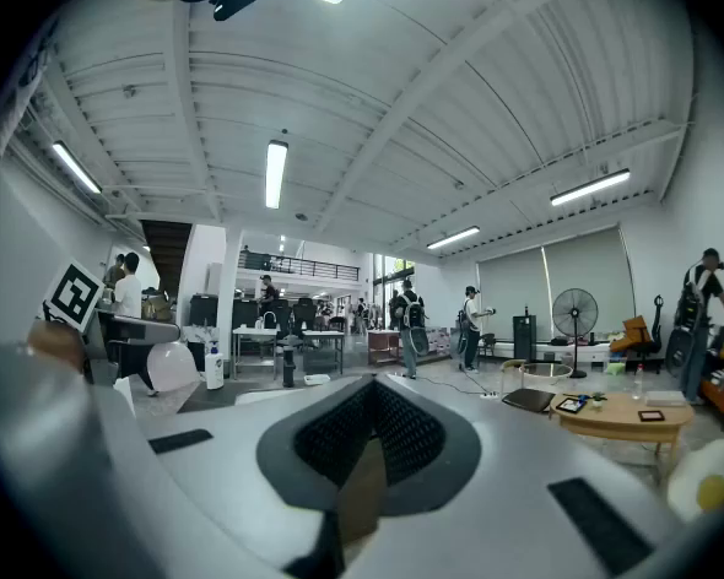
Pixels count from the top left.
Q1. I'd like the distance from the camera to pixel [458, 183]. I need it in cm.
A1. Estimated at 227.1 cm.

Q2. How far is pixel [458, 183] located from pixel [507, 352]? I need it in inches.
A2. Roughly 156.6 in.

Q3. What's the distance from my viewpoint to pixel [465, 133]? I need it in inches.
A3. Maybe 57.1 in.

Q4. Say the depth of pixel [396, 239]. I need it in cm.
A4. Approximately 448.3 cm.

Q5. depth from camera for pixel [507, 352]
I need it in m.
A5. Maybe 3.622 m.

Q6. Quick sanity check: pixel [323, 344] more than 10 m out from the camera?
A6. no

